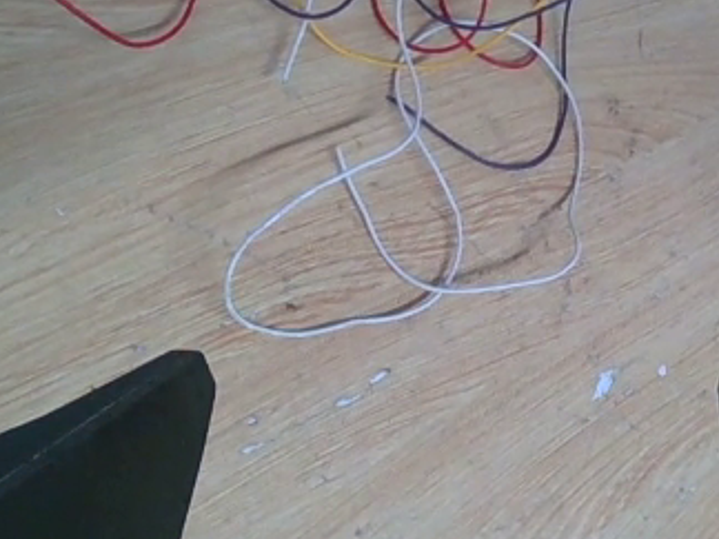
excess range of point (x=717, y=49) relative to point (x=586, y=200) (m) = 0.059
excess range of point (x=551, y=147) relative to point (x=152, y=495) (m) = 0.249
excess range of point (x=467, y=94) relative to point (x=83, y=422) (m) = 0.253
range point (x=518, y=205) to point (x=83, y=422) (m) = 0.276
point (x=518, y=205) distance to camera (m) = 0.364
